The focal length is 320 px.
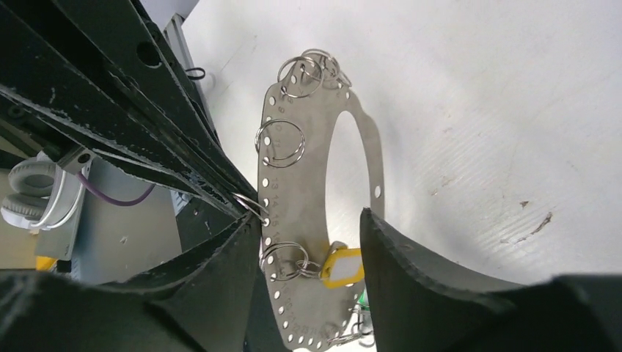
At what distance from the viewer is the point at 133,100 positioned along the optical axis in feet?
0.385

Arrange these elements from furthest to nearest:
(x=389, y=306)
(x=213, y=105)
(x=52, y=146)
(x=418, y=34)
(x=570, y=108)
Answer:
(x=213, y=105), (x=418, y=34), (x=570, y=108), (x=52, y=146), (x=389, y=306)

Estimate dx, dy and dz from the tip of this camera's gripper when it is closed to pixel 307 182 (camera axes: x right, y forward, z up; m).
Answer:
(-0.001, 0.012, 0.016)

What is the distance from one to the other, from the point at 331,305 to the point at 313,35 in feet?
1.018

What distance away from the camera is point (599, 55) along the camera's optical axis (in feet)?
0.675

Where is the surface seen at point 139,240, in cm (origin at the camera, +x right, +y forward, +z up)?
(-28.0, 51.3, -10.0)

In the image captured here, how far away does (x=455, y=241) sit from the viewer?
0.759 feet

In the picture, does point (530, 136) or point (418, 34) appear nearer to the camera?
point (530, 136)

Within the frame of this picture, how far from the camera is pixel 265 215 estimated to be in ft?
0.486

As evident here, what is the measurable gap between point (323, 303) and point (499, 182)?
15.1 cm

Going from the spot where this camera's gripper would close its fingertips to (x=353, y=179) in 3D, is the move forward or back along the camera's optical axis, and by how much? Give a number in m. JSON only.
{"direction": "forward", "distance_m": 0.147}

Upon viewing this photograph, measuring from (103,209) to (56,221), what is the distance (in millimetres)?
115

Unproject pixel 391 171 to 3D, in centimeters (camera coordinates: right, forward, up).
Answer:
(6.9, 27.5, 0.7)

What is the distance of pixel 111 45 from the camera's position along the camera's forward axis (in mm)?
106

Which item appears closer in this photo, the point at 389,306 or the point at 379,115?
the point at 389,306

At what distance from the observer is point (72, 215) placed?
66.1 cm

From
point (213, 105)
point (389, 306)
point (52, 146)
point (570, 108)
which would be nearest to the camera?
point (389, 306)

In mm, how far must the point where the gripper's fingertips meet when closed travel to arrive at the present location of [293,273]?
34

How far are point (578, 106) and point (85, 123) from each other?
27.4 cm

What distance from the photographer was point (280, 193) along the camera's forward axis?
15.2 centimetres

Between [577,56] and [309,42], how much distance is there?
0.258 metres

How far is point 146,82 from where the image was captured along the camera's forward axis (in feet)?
0.380

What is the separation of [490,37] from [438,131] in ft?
0.275

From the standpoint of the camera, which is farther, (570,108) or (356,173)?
(356,173)

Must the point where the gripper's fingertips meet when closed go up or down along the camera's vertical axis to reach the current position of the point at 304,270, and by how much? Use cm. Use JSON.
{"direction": "down", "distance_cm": 3.0}

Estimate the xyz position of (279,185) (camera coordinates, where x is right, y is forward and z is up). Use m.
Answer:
(-0.015, 0.151, -0.003)

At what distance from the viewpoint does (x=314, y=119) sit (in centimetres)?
15.9
